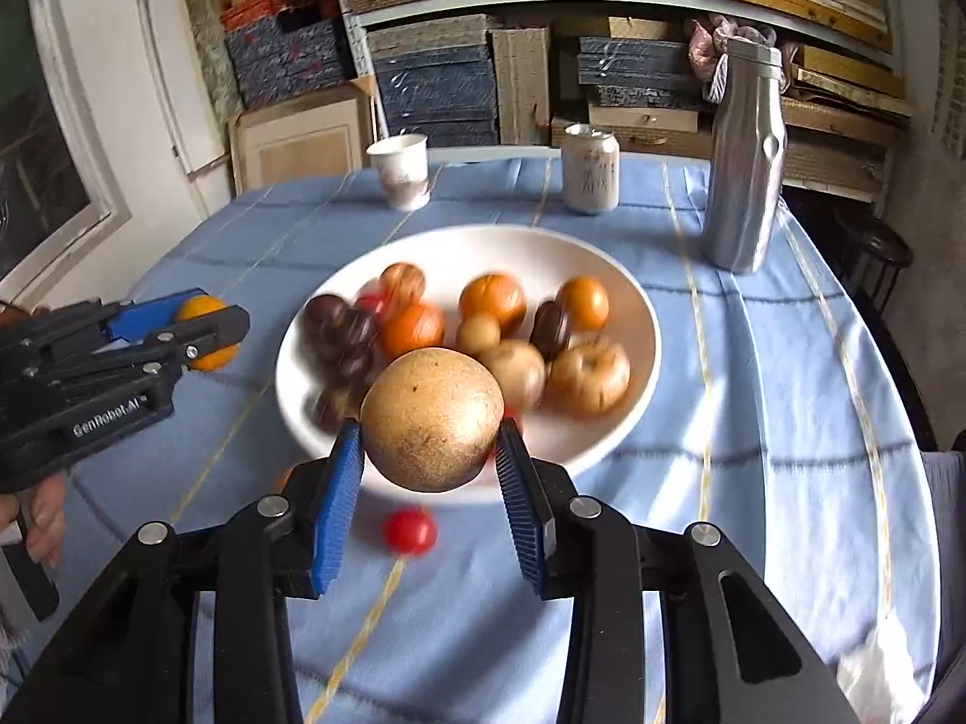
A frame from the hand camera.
Teleop here, how wide is the round brown fruit so I can set the jaws? Answer: Approximately 0.040 meters.
whats closer to the camera the bowl or the small red tomato Answer: The small red tomato.
How far is the bowl at (x=644, y=349) away from the round brown fruit at (x=432, y=417)? Answer: Approximately 0.179 meters.
